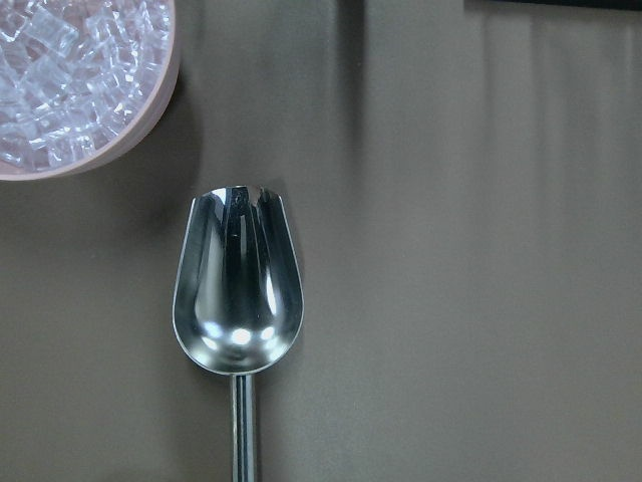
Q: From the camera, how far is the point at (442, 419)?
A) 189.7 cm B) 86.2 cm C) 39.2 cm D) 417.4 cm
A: C
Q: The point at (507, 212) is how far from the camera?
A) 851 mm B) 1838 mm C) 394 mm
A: C
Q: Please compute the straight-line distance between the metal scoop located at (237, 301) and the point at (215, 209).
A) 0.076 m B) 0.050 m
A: A
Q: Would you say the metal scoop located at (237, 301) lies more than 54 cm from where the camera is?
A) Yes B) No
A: B
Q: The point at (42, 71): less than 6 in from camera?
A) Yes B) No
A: B
